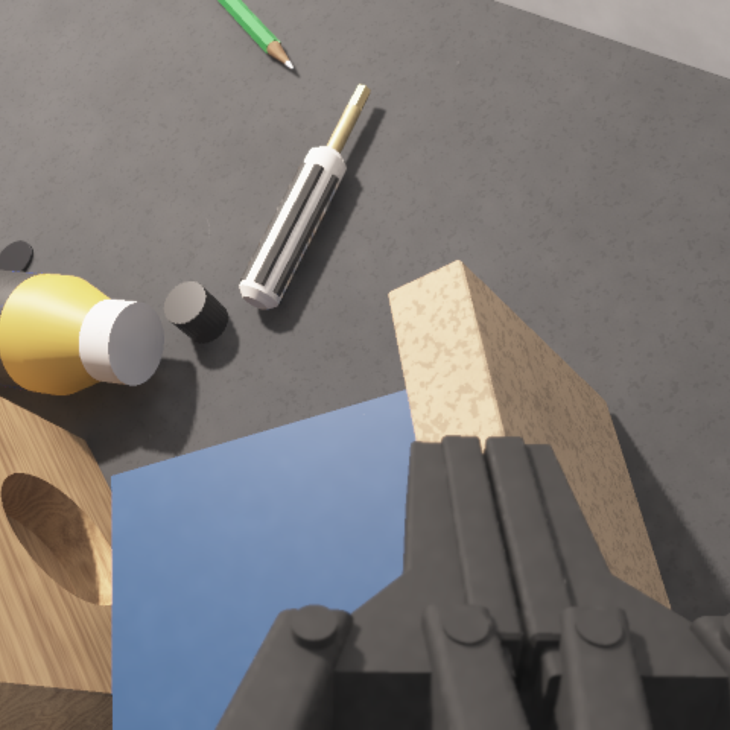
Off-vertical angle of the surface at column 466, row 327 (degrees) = 79
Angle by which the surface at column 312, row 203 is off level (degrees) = 53
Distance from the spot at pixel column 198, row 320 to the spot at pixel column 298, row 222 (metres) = 0.051
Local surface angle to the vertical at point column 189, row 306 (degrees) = 90
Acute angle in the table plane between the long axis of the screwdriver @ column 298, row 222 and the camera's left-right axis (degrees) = 64
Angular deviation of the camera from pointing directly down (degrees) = 32
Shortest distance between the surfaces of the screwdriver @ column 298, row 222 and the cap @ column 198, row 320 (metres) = 0.011
